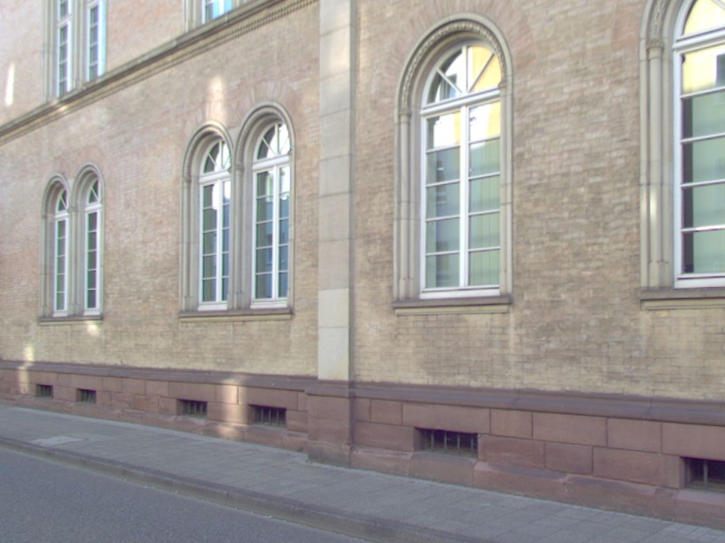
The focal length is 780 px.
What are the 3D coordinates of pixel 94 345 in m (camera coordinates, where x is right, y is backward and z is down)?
(-4.81, -14.16, 1.30)

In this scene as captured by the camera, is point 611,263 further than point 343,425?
No

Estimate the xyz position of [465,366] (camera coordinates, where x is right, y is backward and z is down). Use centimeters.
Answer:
(102, -768, 92)

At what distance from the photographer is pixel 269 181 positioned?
11.2 meters

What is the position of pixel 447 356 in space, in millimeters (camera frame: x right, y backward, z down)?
(869, -7862, 851)

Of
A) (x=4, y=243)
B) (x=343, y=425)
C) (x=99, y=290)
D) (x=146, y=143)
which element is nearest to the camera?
(x=343, y=425)

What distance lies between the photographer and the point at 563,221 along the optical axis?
6.95 meters

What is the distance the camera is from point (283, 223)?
432 inches

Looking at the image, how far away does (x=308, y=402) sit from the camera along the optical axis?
382 inches

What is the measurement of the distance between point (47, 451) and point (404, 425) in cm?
530

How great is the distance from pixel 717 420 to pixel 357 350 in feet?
13.5

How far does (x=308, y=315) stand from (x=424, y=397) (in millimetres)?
2545

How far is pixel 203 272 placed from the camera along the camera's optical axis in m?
12.2

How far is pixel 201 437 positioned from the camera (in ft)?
36.7

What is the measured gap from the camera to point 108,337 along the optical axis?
13.8 m

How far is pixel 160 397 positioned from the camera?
12264mm

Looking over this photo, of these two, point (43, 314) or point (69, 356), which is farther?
point (43, 314)

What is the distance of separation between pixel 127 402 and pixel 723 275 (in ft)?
32.3

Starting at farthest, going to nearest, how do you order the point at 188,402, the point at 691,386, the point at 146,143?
1. the point at 146,143
2. the point at 188,402
3. the point at 691,386

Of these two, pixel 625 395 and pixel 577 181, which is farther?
pixel 577 181

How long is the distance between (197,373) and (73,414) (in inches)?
156

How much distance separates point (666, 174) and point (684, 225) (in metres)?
0.44

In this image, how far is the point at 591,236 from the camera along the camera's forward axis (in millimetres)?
6755
